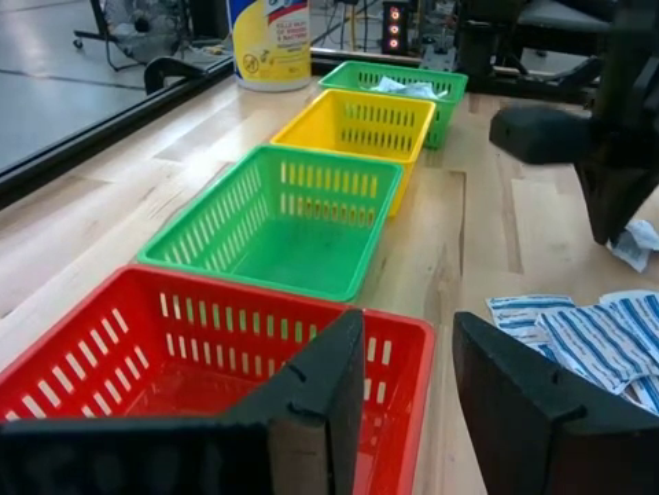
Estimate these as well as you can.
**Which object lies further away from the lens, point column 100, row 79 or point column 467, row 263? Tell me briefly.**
Point column 100, row 79 is the farther one.

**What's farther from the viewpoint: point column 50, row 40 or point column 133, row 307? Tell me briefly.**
Point column 50, row 40 is further away.

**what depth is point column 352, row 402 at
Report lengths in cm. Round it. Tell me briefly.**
8 centimetres.

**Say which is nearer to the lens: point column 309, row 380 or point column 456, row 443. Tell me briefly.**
Point column 309, row 380 is nearer.

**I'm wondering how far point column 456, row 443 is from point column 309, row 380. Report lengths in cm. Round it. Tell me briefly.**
Around 19 centimetres.

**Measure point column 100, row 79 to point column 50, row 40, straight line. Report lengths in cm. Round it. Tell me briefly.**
It's about 100 centimetres.

